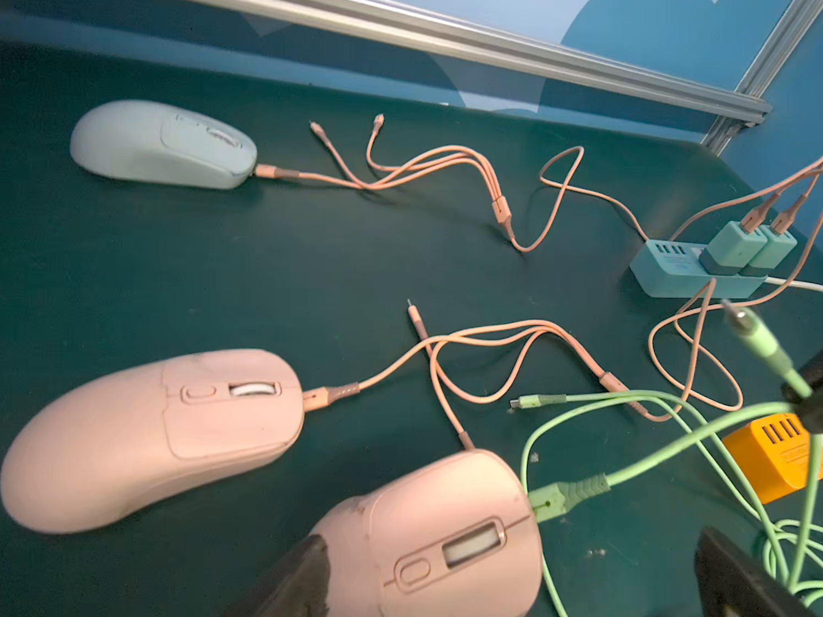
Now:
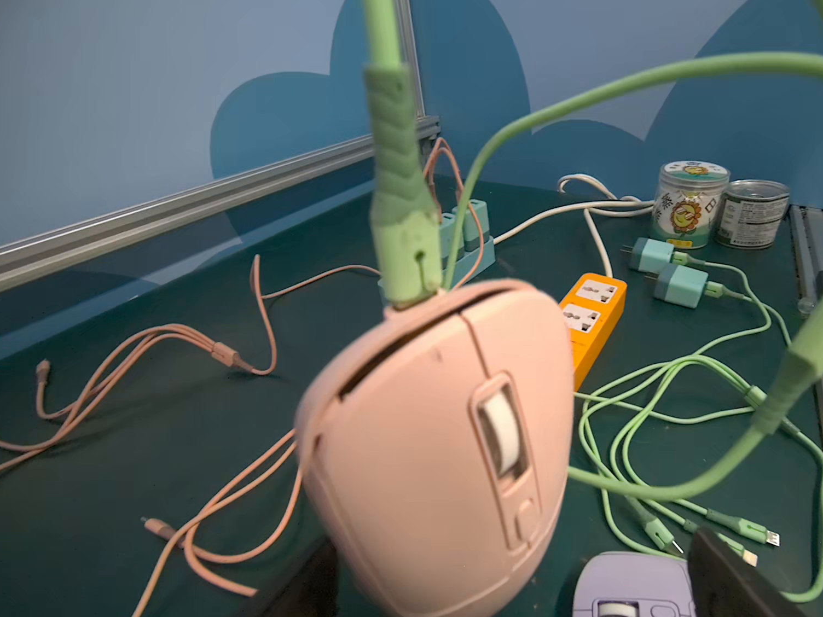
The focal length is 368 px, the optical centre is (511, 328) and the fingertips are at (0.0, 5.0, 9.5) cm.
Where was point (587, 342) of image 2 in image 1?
out of view
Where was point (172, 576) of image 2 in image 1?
[410, 364]
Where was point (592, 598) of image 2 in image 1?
out of view
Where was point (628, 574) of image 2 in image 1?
out of view
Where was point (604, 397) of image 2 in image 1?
[804, 534]
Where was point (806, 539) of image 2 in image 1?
out of view
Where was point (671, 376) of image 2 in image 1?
out of view
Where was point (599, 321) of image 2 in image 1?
out of view
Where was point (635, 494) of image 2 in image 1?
out of view
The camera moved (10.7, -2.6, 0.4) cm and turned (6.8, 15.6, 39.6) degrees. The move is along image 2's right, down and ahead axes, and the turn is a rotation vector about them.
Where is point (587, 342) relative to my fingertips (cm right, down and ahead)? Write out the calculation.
Match in image 1: out of view, so can't triangulate
Depth by eye ≈ 30.5 cm
Right of the camera = (x - centre x) × depth / focal length = (587 - 511) × 30.5 / 368 = 6.3 cm
Down from the camera = (y - centre y) × depth / focal length = (342 - 328) × 30.5 / 368 = 1.2 cm
From the fingertips = (right, down, depth) - fingertips = (6.3, 1.2, 30.5) - (0.0, 5.0, 9.5) = (6.3, -3.8, 21.0) cm
Between the fingers? no
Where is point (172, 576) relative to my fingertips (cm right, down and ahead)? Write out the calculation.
Match in image 1: (410, 364)
Lens distortion: small
Corrected for the turn = (410, 364) rotated by (-6.8, -15.6, -39.6) degrees = (365, 513)
Parallax in x = 365 - 172 = 193 px
Pixels from centre = 365 - 511 = -146 px
Depth = (focal length × move right - pixels from centre × move ahead) / parallax = (368 × 10.7 - (-146) × 0.4) / 193 = (3937.6 - (-58.4)) / 193 = 3996 / 193 = 20.7 cm
Right of the camera ≈ -19.2 cm
Down from the camera ≈ 13.0 cm
From the fingertips = (right, down, depth) - fingertips = (-19.2, 13.0, 20.7) - (0.0, 5.0, 9.5) = (-19.2, 8.0, 11.2) cm
Between the fingers? no
